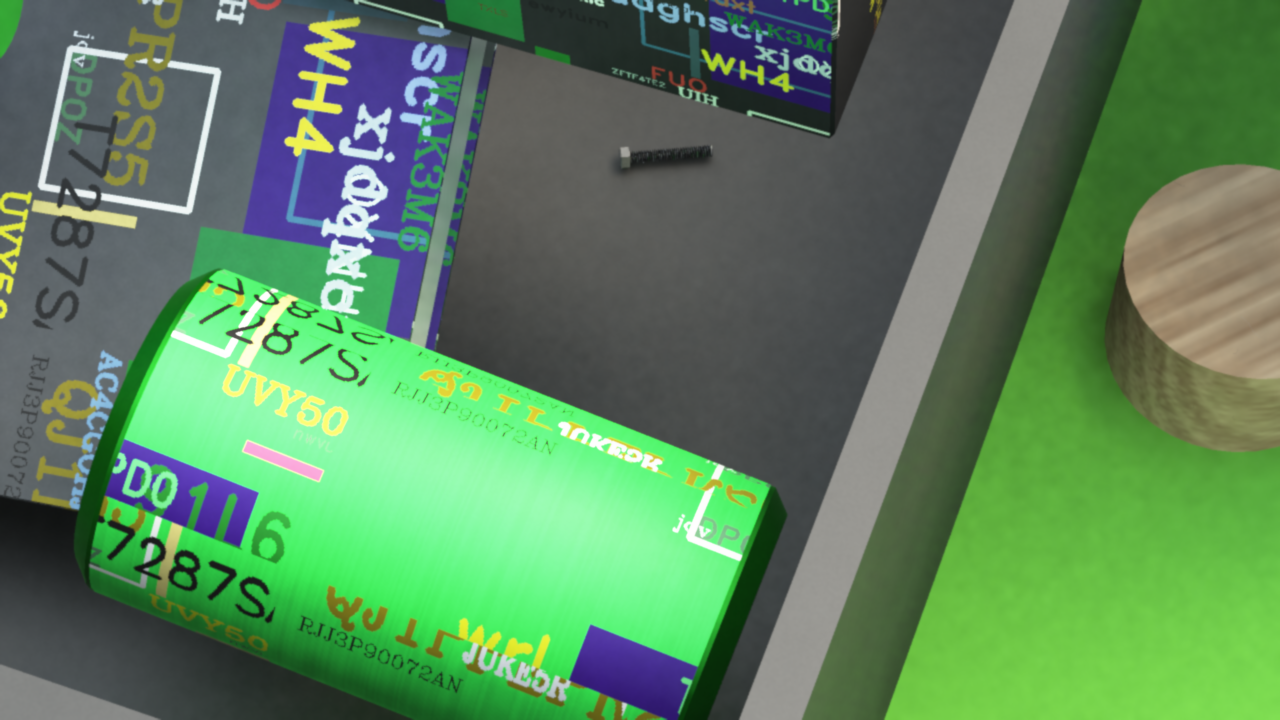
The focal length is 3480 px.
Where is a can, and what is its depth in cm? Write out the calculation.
Pixel: (414, 521)
Endpoints: (110, 412), (731, 657)
Span in the image = √((731 − 110)² + (657 − 412)²) = 668 px
Real span ≈ 12.2 cm
Depth = focal length × real span ÷ span in the image = 3480 × 12.2 ÷ 668 = 63.6 cm
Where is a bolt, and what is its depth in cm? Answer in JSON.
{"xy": [662, 154], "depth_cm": 79.9}
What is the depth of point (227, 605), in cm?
64.0
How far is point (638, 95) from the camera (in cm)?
81.2
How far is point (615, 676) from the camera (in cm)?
62.7
